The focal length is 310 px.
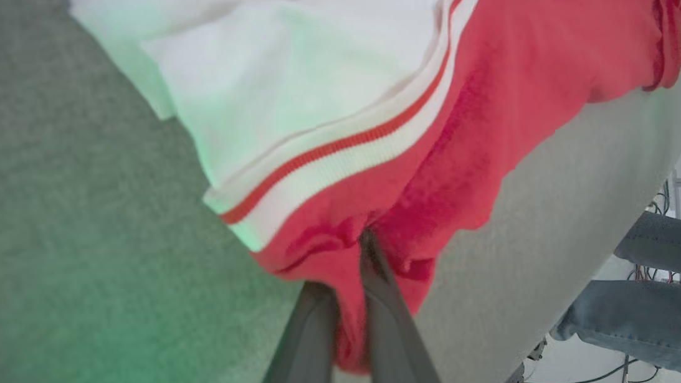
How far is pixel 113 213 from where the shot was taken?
89 millimetres

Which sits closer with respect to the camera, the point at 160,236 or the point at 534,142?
the point at 160,236

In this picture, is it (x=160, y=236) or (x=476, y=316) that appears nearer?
(x=160, y=236)

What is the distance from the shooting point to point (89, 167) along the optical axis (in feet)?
0.283

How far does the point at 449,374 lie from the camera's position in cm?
16.3

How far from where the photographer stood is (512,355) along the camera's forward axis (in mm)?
196

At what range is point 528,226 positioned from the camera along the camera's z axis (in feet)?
0.590

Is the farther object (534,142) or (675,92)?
(675,92)

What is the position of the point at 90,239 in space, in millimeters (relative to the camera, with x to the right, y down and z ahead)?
(-71, 14, 87)

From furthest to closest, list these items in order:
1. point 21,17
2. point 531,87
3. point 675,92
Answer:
point 675,92 → point 531,87 → point 21,17

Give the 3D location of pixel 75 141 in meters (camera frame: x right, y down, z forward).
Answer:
(-0.074, -0.014, 0.085)

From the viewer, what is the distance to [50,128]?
82 mm

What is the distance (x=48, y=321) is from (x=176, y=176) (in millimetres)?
52

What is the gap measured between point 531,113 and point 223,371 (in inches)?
7.43

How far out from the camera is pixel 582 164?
20.8cm

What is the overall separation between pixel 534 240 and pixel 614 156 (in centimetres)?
13.4

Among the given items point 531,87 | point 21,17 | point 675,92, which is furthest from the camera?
point 675,92

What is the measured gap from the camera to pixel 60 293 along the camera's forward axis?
0.086 meters

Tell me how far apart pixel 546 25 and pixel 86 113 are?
0.708 ft

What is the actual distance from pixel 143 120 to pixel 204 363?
81 mm

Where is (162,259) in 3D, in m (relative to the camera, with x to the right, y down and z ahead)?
(-0.055, 0.021, 0.095)

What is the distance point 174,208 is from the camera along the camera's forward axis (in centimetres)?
9.6

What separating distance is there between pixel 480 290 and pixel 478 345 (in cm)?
3.6
